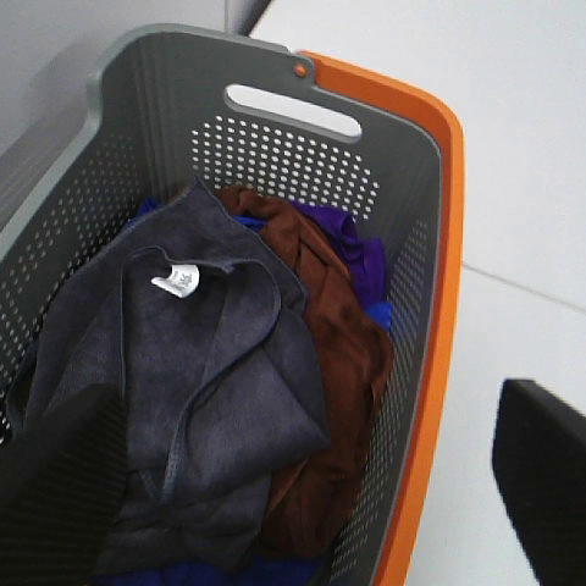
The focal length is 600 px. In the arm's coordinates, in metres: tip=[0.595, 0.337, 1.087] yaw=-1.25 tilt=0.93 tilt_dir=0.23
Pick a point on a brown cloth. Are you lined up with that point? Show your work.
Brown cloth: pixel (329, 354)
Where the gripper would land if it went straight down: below the picture
Gap right in the picture ≈ 0.056 m
Gap up in the picture ≈ 0.146 m
Picture right, in the arm's axes = (cos(yaw), sin(yaw)) = (cos(-1.25), sin(-1.25)) = (0.315, -0.949)
Picture up, in the arm's axes = (-sin(yaw), cos(yaw)) = (0.949, 0.315)
Move = gap right × picture right + gap up × picture up = 0.056 × (0.315, -0.949) + 0.146 × (0.949, 0.315) = (0.156, -0.007) m
Target = tip + move = (0.595, 0.337) + (0.156, -0.007) = (0.751, 0.330) m
Distance to move = √(0.156² + (-0.007)²) = 0.156 m
Lined up (within 0.02 m)? 0.156 ≥ 0.02, so no
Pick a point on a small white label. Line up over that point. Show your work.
Small white label: pixel (175, 282)
Where the gripper would land if it went straight down: below the picture
Gap right in the picture ≈ -0.060 m
Gap up in the picture ≈ 0.182 m
Picture right, in the arm's axes = (cos(yaw), sin(yaw)) = (cos(-1.25), sin(-1.25)) = (0.315, -0.949)
Picture up, in the arm's axes = (-sin(yaw), cos(yaw)) = (0.949, 0.315)
Move = gap right × picture right + gap up × picture up = -0.060 × (0.315, -0.949) + 0.182 × (0.949, 0.315) = (0.154, 0.114) m
Target = tip + move = (0.595, 0.337) + (0.154, 0.114) = (0.749, 0.451) m
Distance to move = √(0.154² + 0.114²) = 0.192 m
Lined up before moving (within 0.02 m)? 0.192 ≥ 0.02, so no
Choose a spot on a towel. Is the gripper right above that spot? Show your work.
Towel: pixel (194, 377)
Where the gripper would land if it went straight down: below the picture
Gap right in the picture ≈ -0.040 m
Gap up in the picture ≈ 0.121 m
Picture right, in the arm's axes = (cos(yaw), sin(yaw)) = (cos(-1.25), sin(-1.25)) = (0.315, -0.949)
Picture up, in the arm's axes = (-sin(yaw), cos(yaw)) = (0.949, 0.315)
Move = gap right × picture right + gap up × picture up = -0.040 × (0.315, -0.949) + 0.121 × (0.949, 0.315) = (0.102, 0.076) m
Target = tip + move = (0.595, 0.337) + (0.102, 0.076) = (0.697, 0.413) m
Distance to move = √(0.102² + 0.076²) = 0.127 m
Lined up (within 0.02 m)? 0.127 ≥ 0.02, so no
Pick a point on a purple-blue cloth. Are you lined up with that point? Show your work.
Purple-blue cloth: pixel (363, 261)
Where the gripper would land if it went straight down: below the picture
Gap right in the picture ≈ 0.098 m
Gap up in the picture ≈ 0.264 m
Picture right, in the arm's axes = (cos(yaw), sin(yaw)) = (cos(-1.25), sin(-1.25)) = (0.315, -0.949)
Picture up, in the arm's axes = (-sin(yaw), cos(yaw)) = (0.949, 0.315)
Move = gap right × picture right + gap up × picture up = 0.098 × (0.315, -0.949) + 0.264 × (0.949, 0.315) = (0.281, -0.010) m
Target = tip + move = (0.595, 0.337) + (0.281, -0.010) = (0.876, 0.327) m
Distance to move = √(0.281² + (-0.010)²) = 0.281 m
Lined up (within 0.02 m)? 0.281 ≥ 0.02, so no
